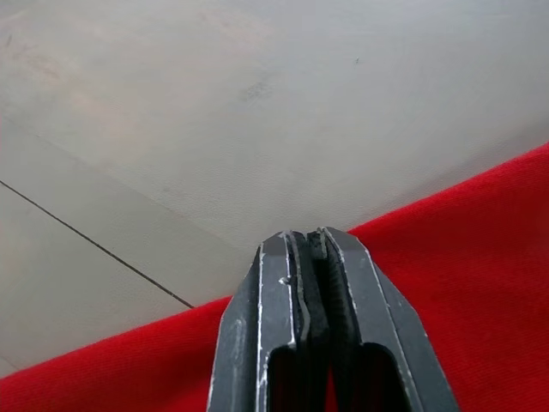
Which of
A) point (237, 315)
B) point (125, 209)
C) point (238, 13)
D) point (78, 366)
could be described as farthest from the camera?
point (238, 13)

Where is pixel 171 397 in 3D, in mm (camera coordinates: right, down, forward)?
(-27, 51, 88)

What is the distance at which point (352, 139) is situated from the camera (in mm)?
123

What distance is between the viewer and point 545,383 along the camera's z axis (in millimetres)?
79

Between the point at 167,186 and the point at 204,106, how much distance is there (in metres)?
0.04

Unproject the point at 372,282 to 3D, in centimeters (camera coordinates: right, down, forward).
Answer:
(2.0, 1.6, 6.8)

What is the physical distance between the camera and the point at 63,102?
0.465 feet

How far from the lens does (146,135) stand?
0.428 feet

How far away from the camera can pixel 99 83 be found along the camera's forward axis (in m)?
0.14

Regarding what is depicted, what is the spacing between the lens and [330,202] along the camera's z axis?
11.4 cm

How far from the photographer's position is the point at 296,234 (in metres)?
0.09

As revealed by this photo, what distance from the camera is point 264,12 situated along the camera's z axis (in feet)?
0.51

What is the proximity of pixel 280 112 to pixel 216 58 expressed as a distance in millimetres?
42

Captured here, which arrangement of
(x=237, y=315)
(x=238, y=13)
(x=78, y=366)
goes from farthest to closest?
1. (x=238, y=13)
2. (x=78, y=366)
3. (x=237, y=315)

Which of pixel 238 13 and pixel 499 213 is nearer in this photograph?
pixel 499 213

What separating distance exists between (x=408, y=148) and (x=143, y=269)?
0.10 m

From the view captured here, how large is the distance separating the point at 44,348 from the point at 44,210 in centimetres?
4.9

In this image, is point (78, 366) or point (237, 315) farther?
point (78, 366)

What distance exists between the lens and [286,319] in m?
0.06

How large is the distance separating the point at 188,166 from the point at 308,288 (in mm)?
73

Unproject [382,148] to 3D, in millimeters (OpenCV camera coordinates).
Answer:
(39, -20, 120)

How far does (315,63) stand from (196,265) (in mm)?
94
